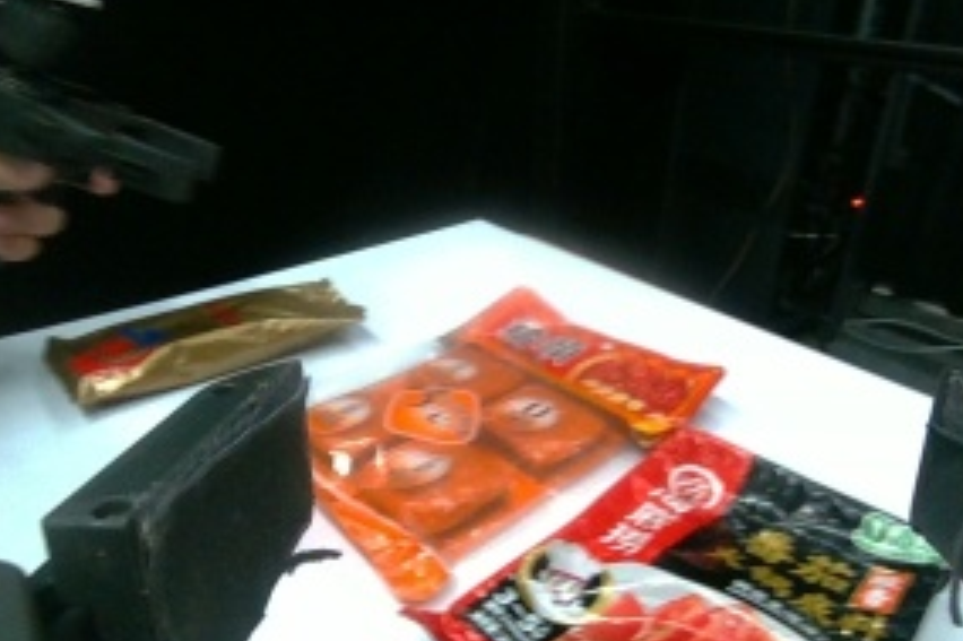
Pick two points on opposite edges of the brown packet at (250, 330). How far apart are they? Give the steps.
Actual size ≈ 19.1 cm
Edges: (60, 375), (357, 305)
Size in the image = √((357 - 60)² + (375 - 305)²) = 305 px
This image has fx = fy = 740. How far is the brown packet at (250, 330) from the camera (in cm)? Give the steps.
Distance from the camera = focal length × actual size / size in the image = 740 × 19.1 / 305 = 46.3 cm
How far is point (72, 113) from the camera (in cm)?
40.6
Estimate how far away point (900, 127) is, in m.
1.48
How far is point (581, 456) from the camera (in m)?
0.40
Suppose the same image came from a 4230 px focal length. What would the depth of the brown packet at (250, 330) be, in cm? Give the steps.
Distance from the camera = focal length × actual size / size in the image = 4230 × 19.1 / 305 = 264.9 cm
